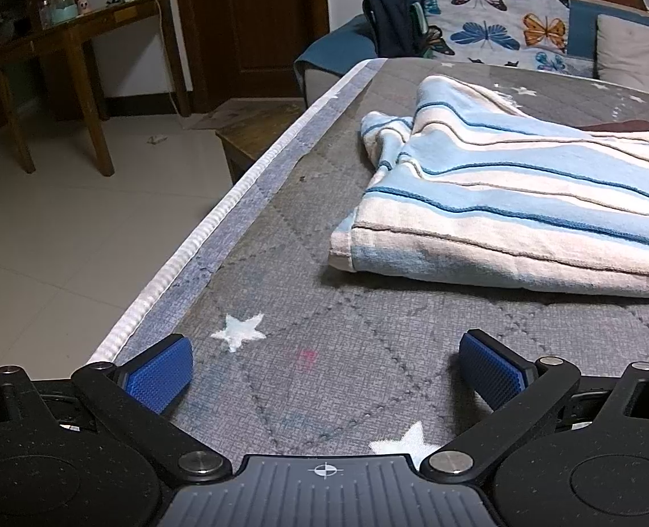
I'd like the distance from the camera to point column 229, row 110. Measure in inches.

About 89.6 inches.

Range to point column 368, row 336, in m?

Close to 0.172 metres.

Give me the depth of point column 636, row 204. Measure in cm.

That's 19.7 centimetres.

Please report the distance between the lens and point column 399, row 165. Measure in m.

Roughly 0.220 metres from the viewpoint.

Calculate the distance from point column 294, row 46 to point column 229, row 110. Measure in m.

Around 0.513 metres, point to point.

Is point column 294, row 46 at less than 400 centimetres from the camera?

yes

